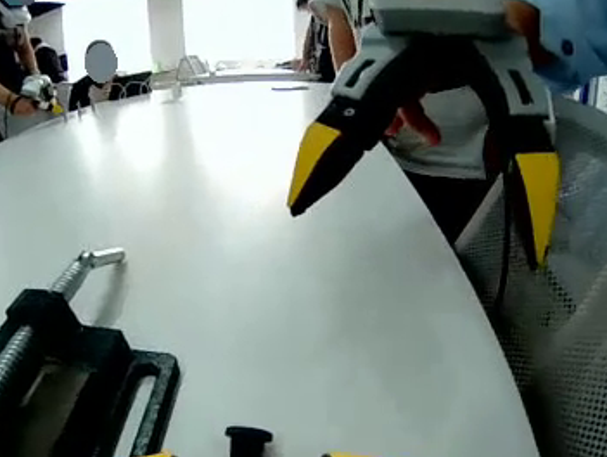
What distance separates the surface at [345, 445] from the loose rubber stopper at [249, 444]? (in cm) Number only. 4.0
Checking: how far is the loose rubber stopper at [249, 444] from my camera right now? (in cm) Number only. 11.6
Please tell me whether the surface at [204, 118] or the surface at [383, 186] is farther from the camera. surface at [204, 118]
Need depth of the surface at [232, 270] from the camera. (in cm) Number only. 23.8
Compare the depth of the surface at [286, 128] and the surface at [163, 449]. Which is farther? surface at [286, 128]
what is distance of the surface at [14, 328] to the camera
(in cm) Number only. 12.5
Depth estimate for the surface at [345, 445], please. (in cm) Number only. 12.8
